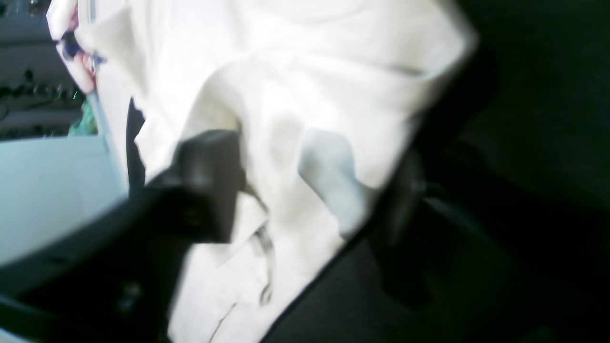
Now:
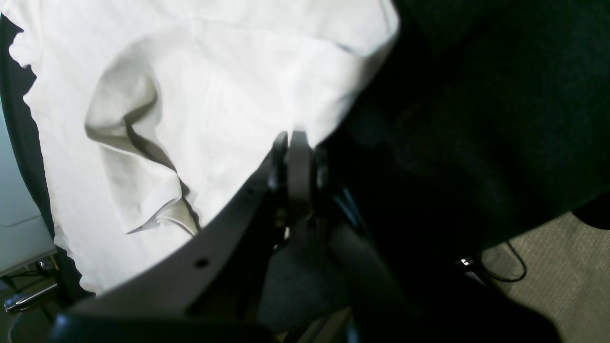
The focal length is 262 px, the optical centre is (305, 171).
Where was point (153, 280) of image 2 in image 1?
on the gripper
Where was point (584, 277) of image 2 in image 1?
out of view
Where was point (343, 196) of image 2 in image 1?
on the gripper
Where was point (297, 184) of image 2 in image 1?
moved
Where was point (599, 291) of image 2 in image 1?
out of view
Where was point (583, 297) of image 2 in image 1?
out of view
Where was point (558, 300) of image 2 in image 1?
out of view
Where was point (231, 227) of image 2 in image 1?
on the gripper
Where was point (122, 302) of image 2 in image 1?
on the gripper
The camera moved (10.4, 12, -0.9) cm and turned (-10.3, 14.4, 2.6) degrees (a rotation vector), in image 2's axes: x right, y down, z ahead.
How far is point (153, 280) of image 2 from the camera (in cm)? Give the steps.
Same point in image 1: it moves with the camera, so can't triangulate
Depth ≈ 5.2 cm
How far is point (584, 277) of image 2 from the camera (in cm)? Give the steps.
Same point in image 1: out of view, so can't triangulate
Depth ≈ 66.1 cm
